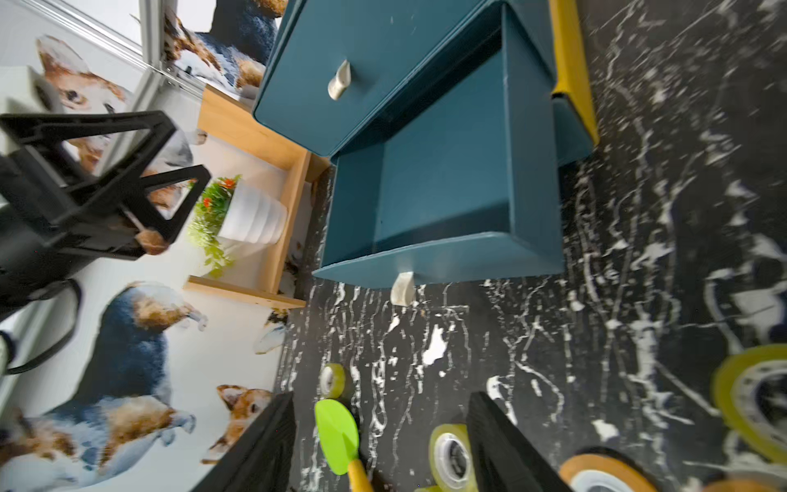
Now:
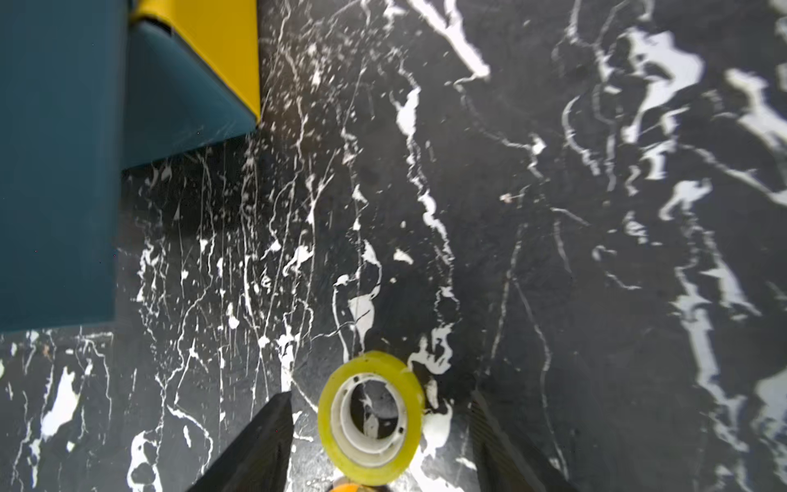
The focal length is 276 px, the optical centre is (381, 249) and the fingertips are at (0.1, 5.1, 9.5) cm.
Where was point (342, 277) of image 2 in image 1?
[721, 271]
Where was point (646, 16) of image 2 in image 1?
out of view
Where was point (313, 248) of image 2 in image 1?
[673, 244]
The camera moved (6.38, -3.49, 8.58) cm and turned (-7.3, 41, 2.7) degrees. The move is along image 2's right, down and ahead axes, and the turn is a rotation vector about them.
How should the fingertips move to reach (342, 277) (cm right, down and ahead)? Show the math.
Match in image 1: (721, 271)
Lens distortion: small
Corrected for the turn = (721, 271) rotated by (7.3, -41, -2.7) degrees = (429, 226)
Parallax in x = 429 - 342 = 87 px
Pixels from centre = 429 - 381 = 48 px
Depth = (focal length × move right - pixels from centre × move ahead) / parallax = (276 × 6.38 - 48 × 8.58) / 87 = (1760.88 - 411.84) / 87 = 1349.04 / 87 = 15.5 cm
Right of the camera = (x - centre x) × depth / focal length = (342 - 381) × 15.5 / 276 = -2.2 cm
Down from the camera = (y - centre y) × depth / focal length = (277 - 249) × 15.5 / 276 = 1.6 cm
From the fingertips = (right, down, depth) - fingertips = (-2.2, 1.6, 15.5) - (0.1, 5.1, 9.5) = (-2.3, -3.5, 6.0) cm
Between the fingers? no
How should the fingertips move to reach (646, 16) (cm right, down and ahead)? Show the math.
Match in image 1: out of view, so can't triangulate
Depth by eye ≈ 14.1 cm
Right of the camera ≈ 13.6 cm
Down from the camera ≈ -11.1 cm
From the fingertips = (right, down, depth) - fingertips = (13.6, -11.1, 14.1) - (0.1, 5.1, 9.5) = (13.5, -16.2, 4.6) cm
Between the fingers? no
